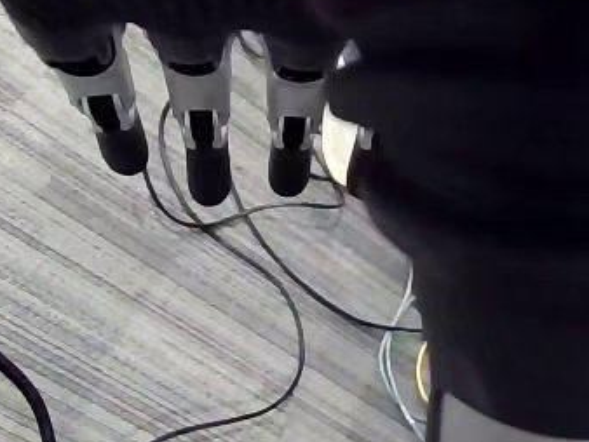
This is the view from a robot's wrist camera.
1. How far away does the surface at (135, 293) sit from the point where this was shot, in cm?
61.9
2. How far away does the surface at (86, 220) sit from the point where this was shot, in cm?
62.9
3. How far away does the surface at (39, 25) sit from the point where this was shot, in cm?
8.9
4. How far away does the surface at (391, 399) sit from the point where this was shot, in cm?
72.8
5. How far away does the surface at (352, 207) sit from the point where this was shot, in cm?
84.2
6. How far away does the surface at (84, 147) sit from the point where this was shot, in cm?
66.8
